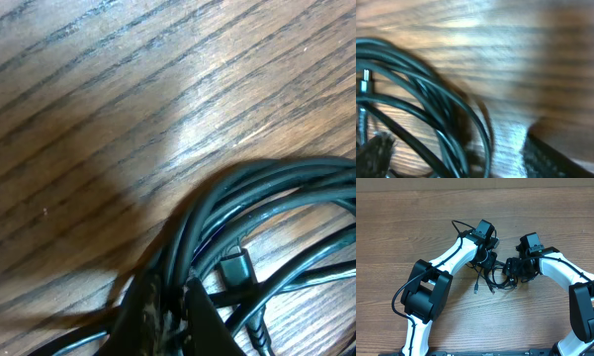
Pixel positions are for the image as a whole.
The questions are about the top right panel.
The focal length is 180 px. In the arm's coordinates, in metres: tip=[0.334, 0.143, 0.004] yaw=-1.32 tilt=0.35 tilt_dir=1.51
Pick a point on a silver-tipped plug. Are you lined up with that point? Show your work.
Silver-tipped plug: at (365, 81)
Where the gripper would land: (468, 127)
Gap right in the image ≈ -0.071 m
Gap up in the image ≈ 0.021 m
Image right, in the arm's axes = (cos(yaw), sin(yaw)) = (cos(-1.32), sin(-1.32)) = (0.248, -0.969)
Image up, in the arm's axes = (-sin(yaw), cos(yaw)) = (0.969, 0.248)
Move = gap right × image right + gap up × image up = -0.071 × (0.248, -0.969) + 0.021 × (0.969, 0.248) = (0.003, 0.074) m
Goal = tip + move = (0.334, 0.143) + (0.003, 0.074) = (0.337, 0.217) m
Length of the move = √(0.003² + 0.074²) = 0.074 m
Lined up (within 0.02 m)? 0.074 ≥ 0.02, so no
